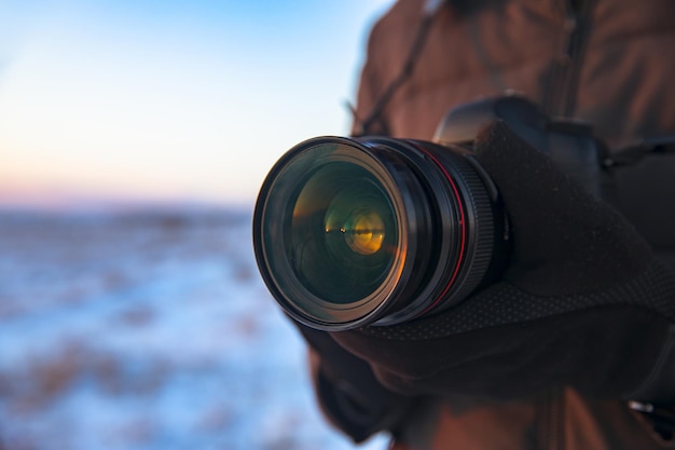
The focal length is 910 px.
Let's figure out how wide the lens glass @ (343,233) is. Reply in plain English.

I'd say 6.4 centimetres.

what's the real distance the lens glass @ (343,233) to the camera @ (399,215)
Reply in plain English.

Straight line: 4.5 centimetres.

Work out how far the camera @ (399,215) is from the camera's viewpoint. Reply in plain English.

37.8 centimetres, roughly.

